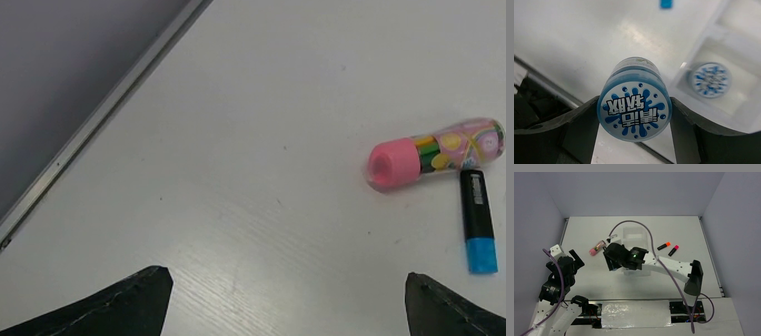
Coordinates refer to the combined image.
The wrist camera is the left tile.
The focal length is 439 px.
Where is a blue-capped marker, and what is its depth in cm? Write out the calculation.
Position in the image: (479, 223)
Endpoints: (473, 170), (483, 273)
Size in pixels = √((483 − 473)² + (273 − 170)²) = 103 px
Real size ≈ 10.4 cm
Depth = focal length × real size / size in pixels = 439 × 10.4 / 103 = 44.3 cm
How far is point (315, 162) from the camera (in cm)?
42.3
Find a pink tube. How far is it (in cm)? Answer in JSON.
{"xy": [436, 151], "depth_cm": 40.0}
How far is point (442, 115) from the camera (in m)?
0.46
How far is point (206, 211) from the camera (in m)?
0.39
